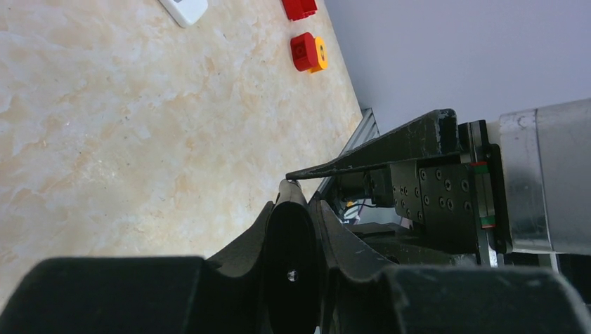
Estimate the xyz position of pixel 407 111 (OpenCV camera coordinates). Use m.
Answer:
(0.302, -0.151, 0.817)

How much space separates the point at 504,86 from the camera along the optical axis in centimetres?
68.0

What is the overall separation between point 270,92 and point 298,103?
0.078 metres

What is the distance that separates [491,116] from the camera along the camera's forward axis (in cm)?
72.7

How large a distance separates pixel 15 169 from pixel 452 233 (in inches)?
11.80

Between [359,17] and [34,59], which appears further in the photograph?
[359,17]

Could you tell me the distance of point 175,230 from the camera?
328mm

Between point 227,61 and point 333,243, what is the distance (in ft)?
1.252

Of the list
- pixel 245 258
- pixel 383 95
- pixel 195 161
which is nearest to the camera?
pixel 245 258

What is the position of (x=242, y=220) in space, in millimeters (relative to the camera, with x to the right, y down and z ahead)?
(-72, 72, 410)

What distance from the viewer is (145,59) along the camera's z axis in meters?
0.320

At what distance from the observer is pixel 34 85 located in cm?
24.1

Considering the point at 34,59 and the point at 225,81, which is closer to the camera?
the point at 34,59

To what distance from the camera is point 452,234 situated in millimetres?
153

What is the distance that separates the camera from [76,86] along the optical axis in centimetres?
26.5

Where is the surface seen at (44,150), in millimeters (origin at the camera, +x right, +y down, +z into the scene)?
(-200, -13, 241)

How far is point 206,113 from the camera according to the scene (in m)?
0.381

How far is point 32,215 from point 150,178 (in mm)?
98

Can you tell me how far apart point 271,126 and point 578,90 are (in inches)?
25.92

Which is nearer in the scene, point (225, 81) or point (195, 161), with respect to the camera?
point (195, 161)

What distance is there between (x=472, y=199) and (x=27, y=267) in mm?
300

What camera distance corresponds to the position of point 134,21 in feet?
1.033

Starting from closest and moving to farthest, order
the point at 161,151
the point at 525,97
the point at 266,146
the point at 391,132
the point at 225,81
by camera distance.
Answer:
the point at 391,132
the point at 161,151
the point at 225,81
the point at 266,146
the point at 525,97
